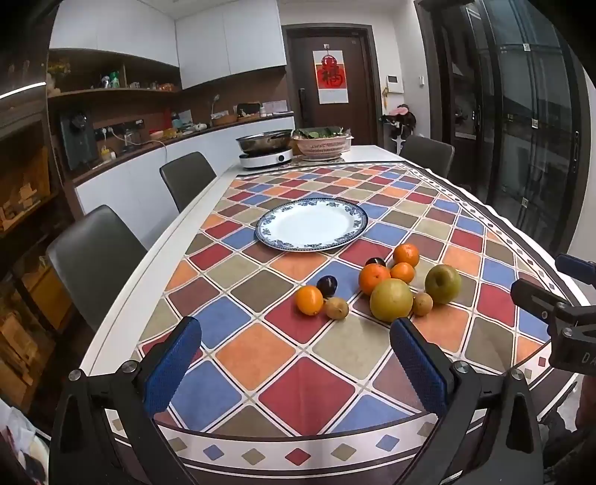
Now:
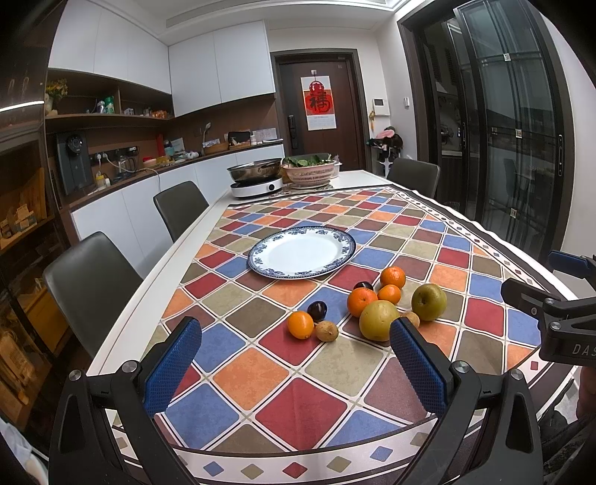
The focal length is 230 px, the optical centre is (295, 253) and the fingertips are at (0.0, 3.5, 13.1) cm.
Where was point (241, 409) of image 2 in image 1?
[244, 389]
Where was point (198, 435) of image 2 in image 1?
[198, 416]
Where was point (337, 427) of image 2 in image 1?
[343, 412]
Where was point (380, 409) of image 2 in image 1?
[388, 395]
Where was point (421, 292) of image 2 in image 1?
[435, 273]
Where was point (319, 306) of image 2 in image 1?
[329, 281]
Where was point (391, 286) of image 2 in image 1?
[405, 264]
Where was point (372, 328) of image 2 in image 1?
[383, 308]
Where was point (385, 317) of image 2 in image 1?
[397, 298]
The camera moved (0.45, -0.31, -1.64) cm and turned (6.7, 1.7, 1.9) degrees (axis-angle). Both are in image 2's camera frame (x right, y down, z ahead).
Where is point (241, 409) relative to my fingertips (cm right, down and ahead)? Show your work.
Same point in image 1: (244, 389)
Lens distortion: too large to triangulate
Estimated depth ≈ 19.4 cm
Right of the camera ≈ -5.6 cm
Down from the camera ≈ 16.1 cm
Offset = (right, down, depth) − fingertips = (-5.6, 16.1, 19.4) − (0.0, 3.5, 13.1) = (-5.6, 12.6, 6.3) cm
Would closing now pinch that exact spot? no
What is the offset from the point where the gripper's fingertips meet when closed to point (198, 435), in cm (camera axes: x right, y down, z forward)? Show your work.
Same point in image 1: (198, 416)
Lens distortion: too large to triangulate
Estimated depth ≈ 16.3 cm
Right of the camera ≈ -9.9 cm
Down from the camera ≈ 18.4 cm
Offset = (right, down, depth) − fingertips = (-9.9, 18.4, 16.3) − (0.0, 3.5, 13.1) = (-9.9, 14.9, 3.2) cm
Would closing now pinch that exact spot? no
